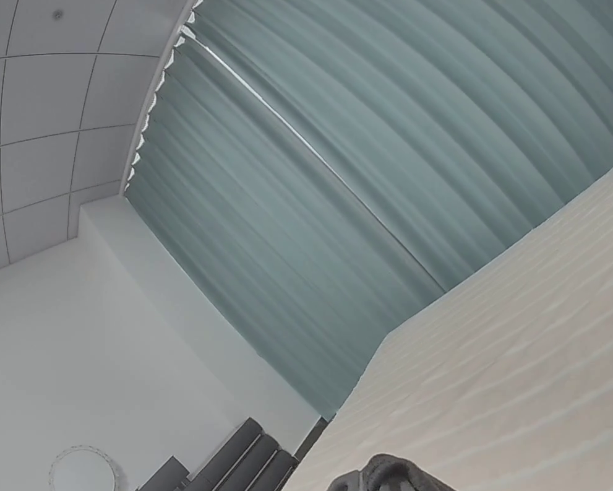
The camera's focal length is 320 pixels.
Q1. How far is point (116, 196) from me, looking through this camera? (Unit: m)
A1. 2.991 m

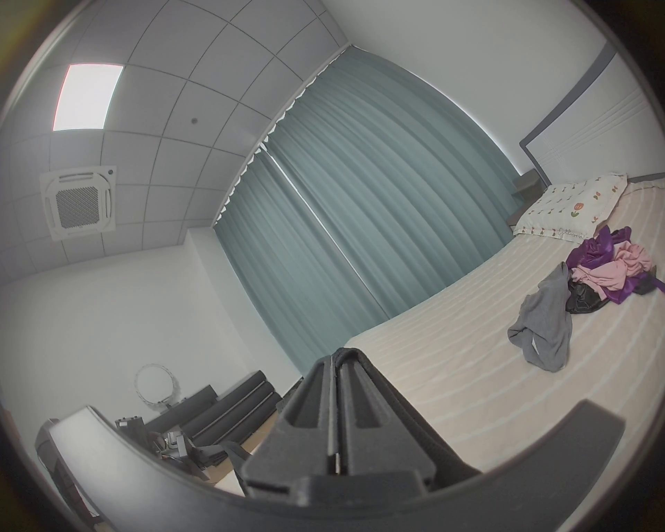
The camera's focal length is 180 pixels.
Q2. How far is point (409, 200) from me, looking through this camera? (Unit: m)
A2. 1.385 m

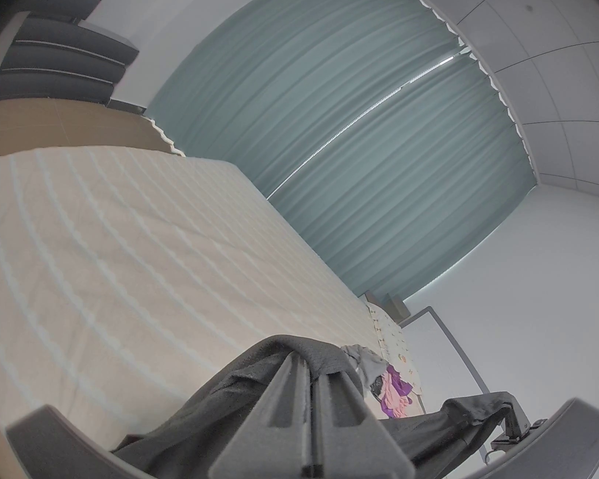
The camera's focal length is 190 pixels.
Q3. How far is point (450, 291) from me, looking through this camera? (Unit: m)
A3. 1.410 m

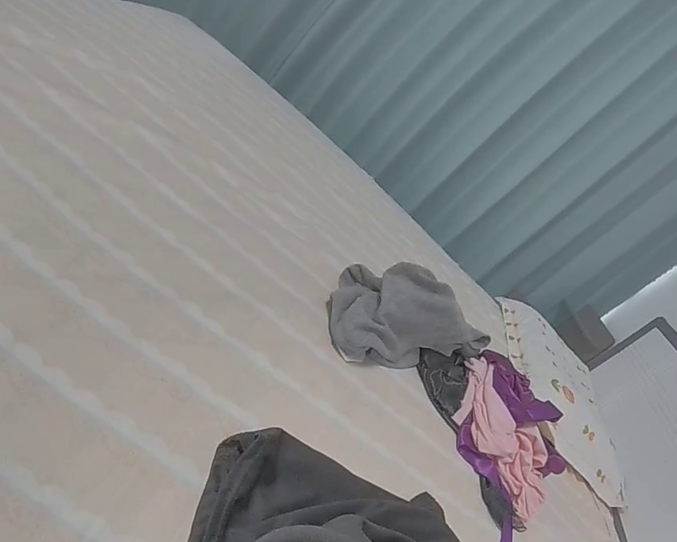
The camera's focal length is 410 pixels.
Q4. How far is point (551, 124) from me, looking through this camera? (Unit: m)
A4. 1.480 m

